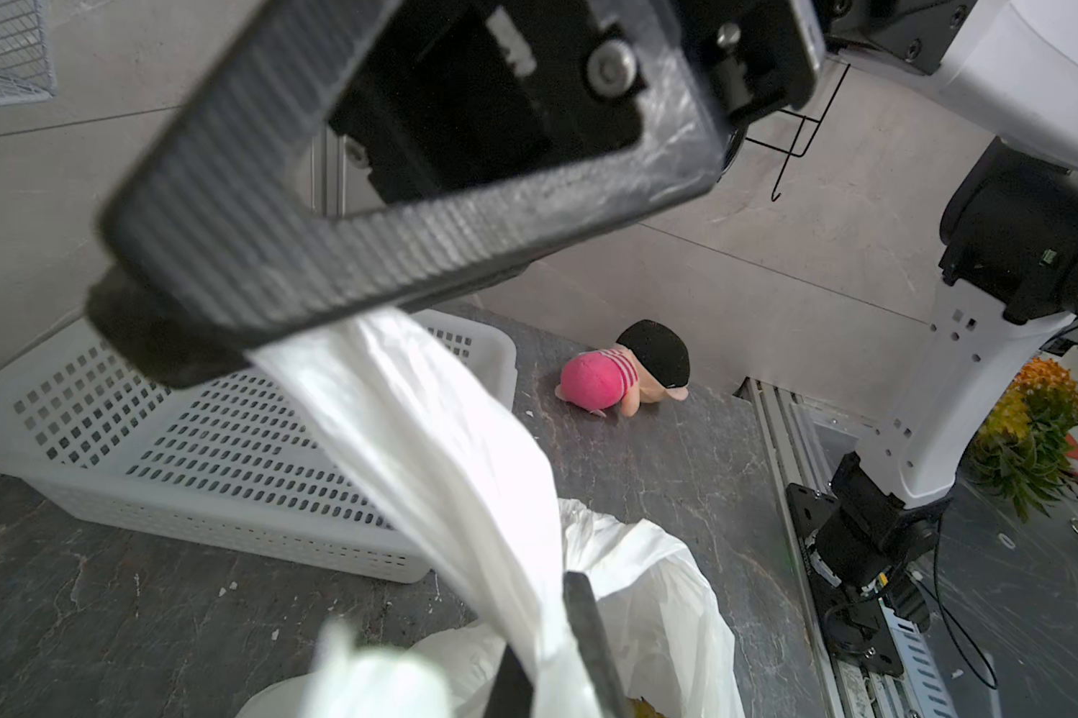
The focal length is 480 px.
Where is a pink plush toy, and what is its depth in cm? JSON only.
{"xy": [638, 372], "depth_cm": 63.8}
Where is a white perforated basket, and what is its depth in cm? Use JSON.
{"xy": [201, 465], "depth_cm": 43.4}
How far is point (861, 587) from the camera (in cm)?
49.5
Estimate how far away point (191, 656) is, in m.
0.328
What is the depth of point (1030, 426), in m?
0.787
